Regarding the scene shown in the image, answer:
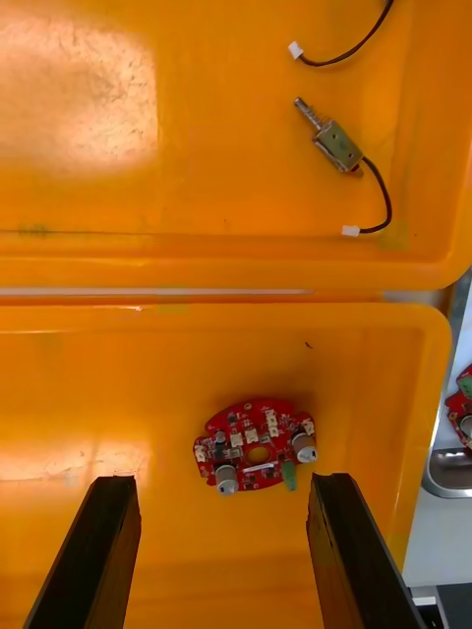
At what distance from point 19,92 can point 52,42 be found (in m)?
0.03

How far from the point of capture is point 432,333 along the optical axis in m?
0.22

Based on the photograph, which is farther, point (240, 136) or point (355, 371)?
point (355, 371)

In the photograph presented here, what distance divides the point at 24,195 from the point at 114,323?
4.23 inches

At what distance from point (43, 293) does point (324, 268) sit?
0.468 feet

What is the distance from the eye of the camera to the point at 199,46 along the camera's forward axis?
22.0 cm

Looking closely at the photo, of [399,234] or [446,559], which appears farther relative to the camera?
[446,559]

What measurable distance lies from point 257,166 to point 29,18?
147 mm

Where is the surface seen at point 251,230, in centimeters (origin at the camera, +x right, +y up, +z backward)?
(1.6, 4.9, -25.3)

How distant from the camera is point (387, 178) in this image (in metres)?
0.25

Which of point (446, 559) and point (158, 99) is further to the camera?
point (446, 559)

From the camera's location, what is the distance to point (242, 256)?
0.646 ft

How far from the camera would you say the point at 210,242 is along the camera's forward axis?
0.25 m

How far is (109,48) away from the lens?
21.4 cm

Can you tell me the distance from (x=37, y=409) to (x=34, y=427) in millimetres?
15

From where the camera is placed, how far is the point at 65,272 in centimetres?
18.4

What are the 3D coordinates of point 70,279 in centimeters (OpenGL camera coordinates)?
(-7.5, 1.2, -18.5)

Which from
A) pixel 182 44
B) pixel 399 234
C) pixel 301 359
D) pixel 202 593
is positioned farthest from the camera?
pixel 202 593

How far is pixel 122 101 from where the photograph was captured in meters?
0.22

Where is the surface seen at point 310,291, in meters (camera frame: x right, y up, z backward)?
(0.045, 0.007, -0.208)

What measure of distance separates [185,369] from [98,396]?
0.208 feet

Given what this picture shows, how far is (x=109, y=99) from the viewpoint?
22.2 centimetres

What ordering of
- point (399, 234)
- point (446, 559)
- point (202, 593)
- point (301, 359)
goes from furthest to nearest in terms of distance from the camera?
1. point (446, 559)
2. point (202, 593)
3. point (301, 359)
4. point (399, 234)
